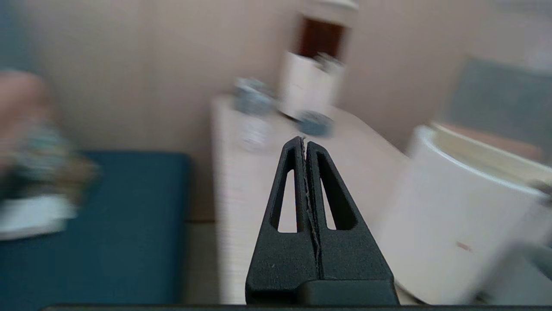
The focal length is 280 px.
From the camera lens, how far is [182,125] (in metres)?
1.282

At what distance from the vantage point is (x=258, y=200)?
625mm

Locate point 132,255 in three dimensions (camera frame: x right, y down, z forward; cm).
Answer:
(-40.0, 26.5, 77.0)

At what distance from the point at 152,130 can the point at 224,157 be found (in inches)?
26.12

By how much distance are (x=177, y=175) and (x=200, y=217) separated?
0.522 m

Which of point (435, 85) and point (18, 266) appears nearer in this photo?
point (18, 266)

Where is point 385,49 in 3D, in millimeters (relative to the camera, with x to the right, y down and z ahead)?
(514, -517, 1310)

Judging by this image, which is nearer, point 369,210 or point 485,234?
point 485,234

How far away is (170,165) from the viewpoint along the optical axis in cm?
119.3

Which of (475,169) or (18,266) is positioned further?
(18,266)

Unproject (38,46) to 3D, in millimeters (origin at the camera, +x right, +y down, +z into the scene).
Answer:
(-847, -401, 985)

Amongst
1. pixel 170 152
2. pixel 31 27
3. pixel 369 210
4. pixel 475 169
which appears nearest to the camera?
pixel 475 169

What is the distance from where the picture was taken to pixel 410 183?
0.426 metres

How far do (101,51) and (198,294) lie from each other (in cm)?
105.7

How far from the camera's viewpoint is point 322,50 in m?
1.001

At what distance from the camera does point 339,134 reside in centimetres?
102.3

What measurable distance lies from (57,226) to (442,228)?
96.7 centimetres

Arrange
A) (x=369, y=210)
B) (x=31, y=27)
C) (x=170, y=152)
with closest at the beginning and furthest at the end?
(x=369, y=210) → (x=31, y=27) → (x=170, y=152)

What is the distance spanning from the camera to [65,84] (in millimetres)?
1081

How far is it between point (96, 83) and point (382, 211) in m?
1.147

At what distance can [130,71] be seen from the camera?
1115 millimetres

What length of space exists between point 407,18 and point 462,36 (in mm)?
332

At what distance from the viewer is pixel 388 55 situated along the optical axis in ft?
4.350
